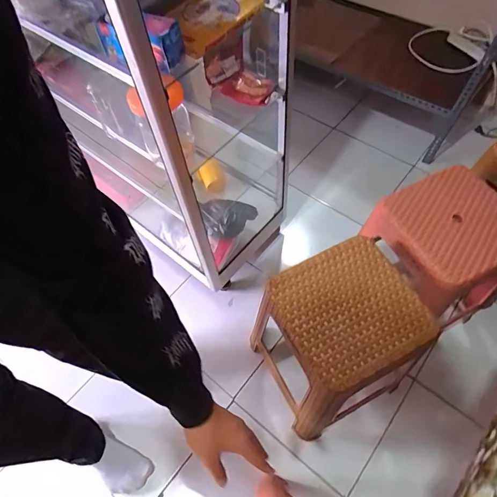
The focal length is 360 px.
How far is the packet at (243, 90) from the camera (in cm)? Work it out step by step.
Edges: (223, 82), (267, 101)
Physical size ≈ 12.0 cm
Size in the image = √((267 - 223)² + (101 - 82)²) = 48 px
Depth = focal length · physical size / size in the image = 360 · 12.0 / 48 = 90.0 cm
